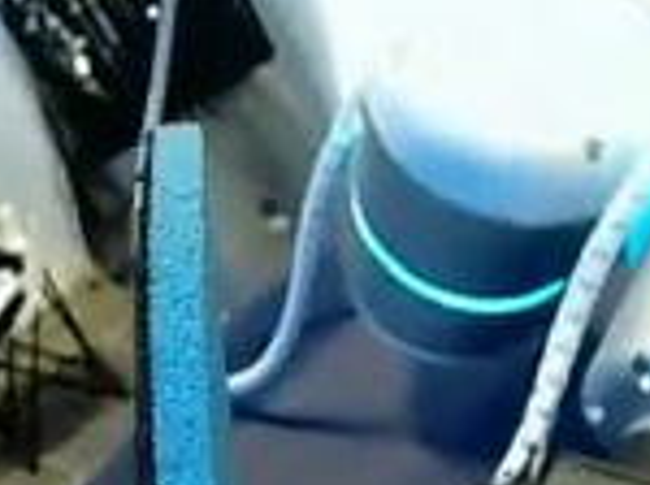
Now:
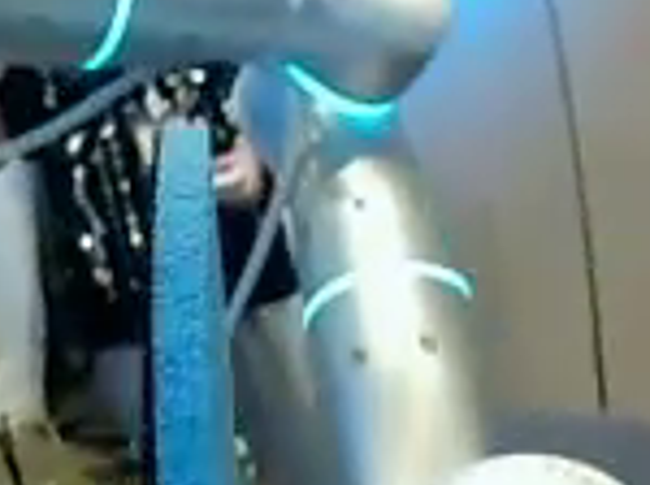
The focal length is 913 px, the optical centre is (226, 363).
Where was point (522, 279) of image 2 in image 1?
out of view
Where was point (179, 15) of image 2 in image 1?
out of view
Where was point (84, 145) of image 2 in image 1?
out of view
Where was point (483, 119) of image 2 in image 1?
out of view
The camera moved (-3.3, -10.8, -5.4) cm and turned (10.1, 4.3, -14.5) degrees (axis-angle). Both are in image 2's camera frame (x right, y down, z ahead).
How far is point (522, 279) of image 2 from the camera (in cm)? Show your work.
Same point in image 1: out of view, so can't triangulate
Depth ≈ 209.0 cm
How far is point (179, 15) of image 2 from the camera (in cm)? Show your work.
Same point in image 1: out of view, so can't triangulate
Depth ≈ 47.9 cm
